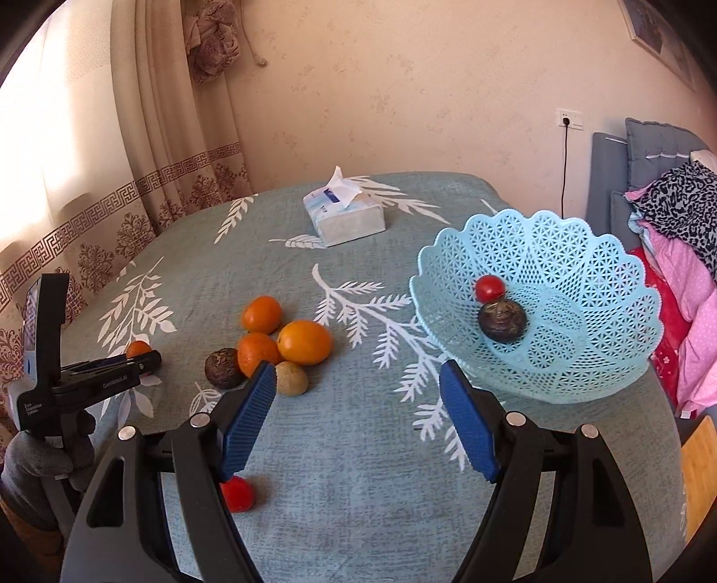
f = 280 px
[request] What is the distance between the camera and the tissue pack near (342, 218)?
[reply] 35.3 centimeters
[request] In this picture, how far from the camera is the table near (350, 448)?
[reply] 15.9 centimeters
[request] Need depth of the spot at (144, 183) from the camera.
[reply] 53.0 centimeters
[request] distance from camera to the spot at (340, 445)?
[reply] 16.2 centimeters
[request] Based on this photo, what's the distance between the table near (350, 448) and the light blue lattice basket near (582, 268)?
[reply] 26.3 centimeters
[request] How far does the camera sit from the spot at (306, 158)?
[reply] 106.4 centimeters
